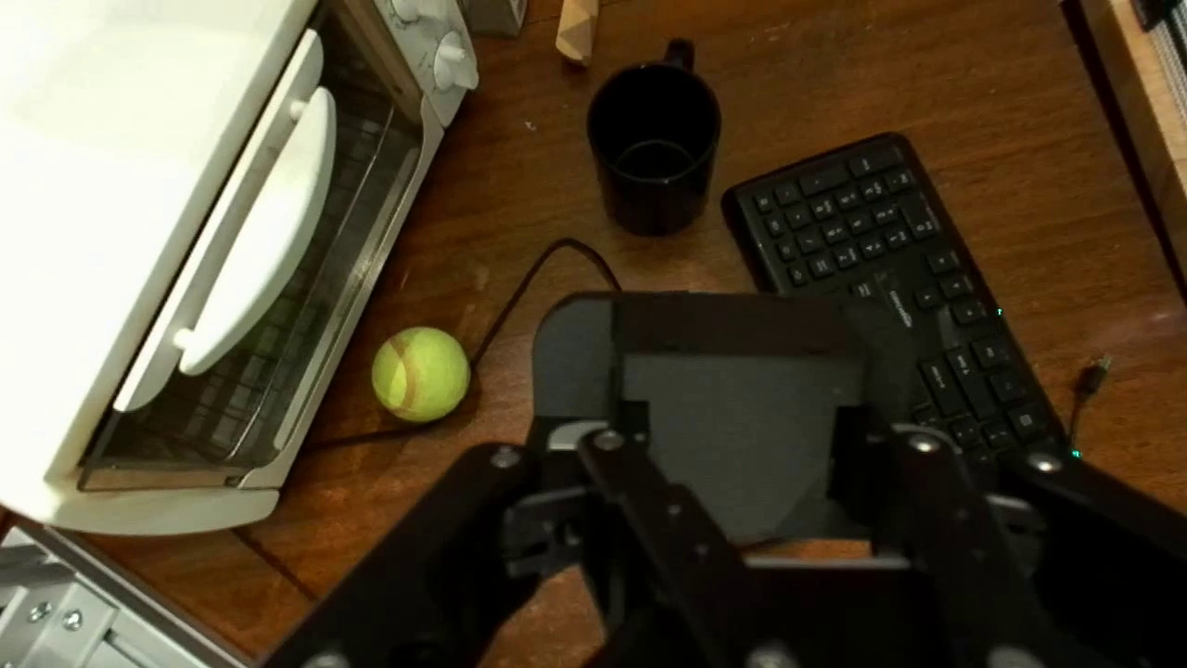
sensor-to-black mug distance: 50.0 centimeters
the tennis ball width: 6.3 centimeters
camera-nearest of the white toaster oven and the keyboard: the white toaster oven
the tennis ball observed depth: 43.3 centimeters
